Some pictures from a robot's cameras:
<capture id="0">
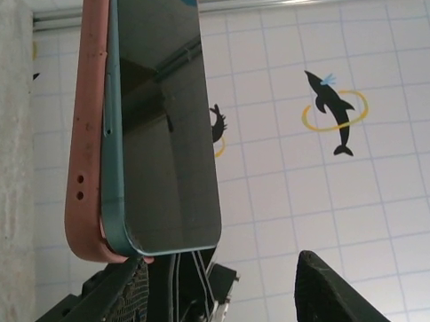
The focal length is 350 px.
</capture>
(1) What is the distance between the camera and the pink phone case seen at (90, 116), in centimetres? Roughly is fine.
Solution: about 12 centimetres
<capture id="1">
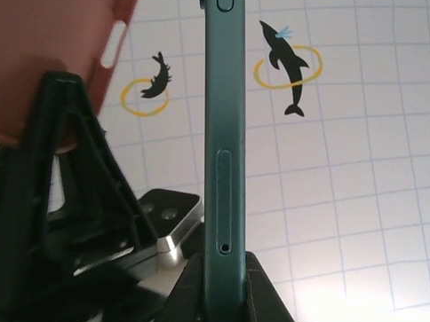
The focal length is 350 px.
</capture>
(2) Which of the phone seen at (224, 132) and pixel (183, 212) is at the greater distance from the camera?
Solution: pixel (183, 212)
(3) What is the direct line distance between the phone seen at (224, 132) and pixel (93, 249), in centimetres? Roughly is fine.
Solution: about 8 centimetres
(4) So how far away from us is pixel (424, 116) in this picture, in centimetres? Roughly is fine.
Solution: about 68 centimetres
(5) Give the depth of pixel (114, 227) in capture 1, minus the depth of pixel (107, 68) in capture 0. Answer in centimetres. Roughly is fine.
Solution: 2 centimetres
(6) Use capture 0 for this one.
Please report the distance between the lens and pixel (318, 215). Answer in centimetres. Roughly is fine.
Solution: about 65 centimetres
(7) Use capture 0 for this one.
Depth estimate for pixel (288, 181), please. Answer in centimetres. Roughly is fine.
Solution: about 66 centimetres
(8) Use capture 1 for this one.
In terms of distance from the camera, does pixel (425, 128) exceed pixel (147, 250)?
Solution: yes
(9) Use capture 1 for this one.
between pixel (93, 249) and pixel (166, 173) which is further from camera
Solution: pixel (166, 173)
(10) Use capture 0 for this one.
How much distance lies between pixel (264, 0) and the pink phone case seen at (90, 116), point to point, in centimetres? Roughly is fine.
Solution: about 68 centimetres
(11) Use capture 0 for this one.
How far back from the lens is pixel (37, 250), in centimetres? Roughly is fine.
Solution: about 63 centimetres
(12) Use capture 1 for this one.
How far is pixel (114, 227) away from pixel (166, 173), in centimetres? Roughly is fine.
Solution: about 45 centimetres
